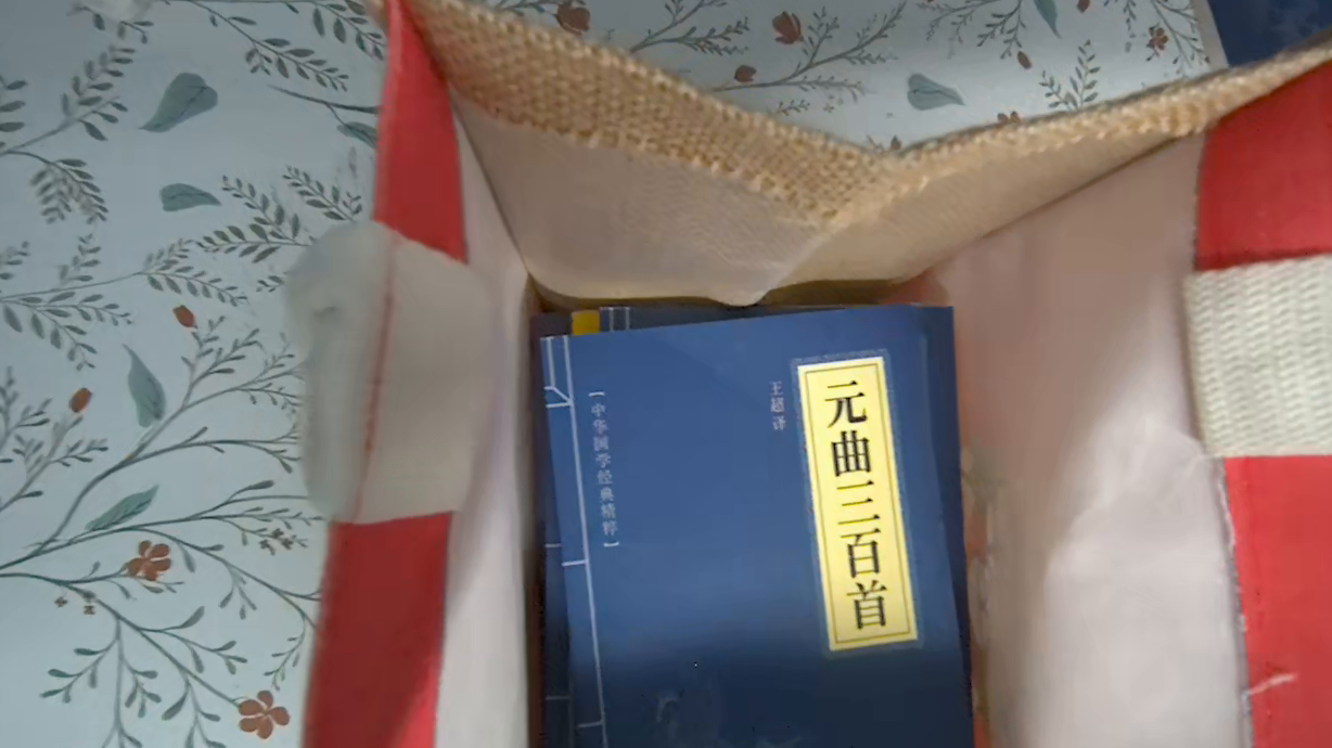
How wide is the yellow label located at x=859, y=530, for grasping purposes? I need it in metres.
0.030

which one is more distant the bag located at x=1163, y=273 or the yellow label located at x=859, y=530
yellow label

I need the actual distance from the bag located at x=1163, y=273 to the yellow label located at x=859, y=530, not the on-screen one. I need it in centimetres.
11.9

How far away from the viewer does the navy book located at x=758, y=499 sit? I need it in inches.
9.4

